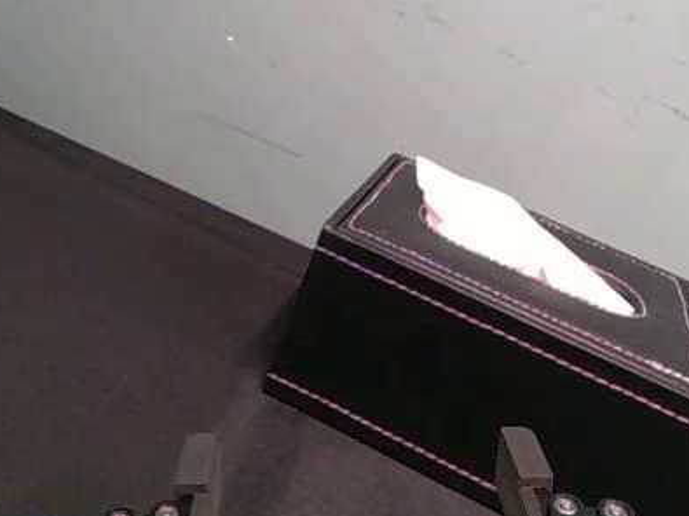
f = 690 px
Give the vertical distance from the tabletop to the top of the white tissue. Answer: 4.4 inches
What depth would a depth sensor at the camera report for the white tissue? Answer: 12.6 inches
